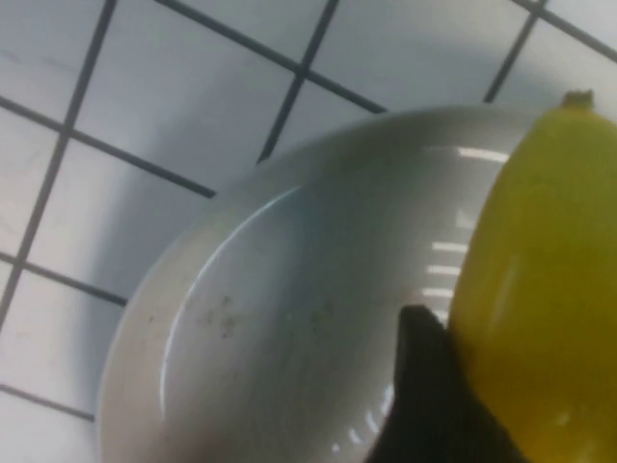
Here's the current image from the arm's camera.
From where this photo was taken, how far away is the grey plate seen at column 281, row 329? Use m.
0.175
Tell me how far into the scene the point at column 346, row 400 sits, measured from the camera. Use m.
0.187
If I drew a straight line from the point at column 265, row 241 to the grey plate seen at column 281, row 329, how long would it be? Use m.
0.029
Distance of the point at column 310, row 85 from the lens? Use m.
0.155
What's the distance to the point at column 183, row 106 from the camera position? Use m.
0.155
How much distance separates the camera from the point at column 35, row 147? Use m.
0.154
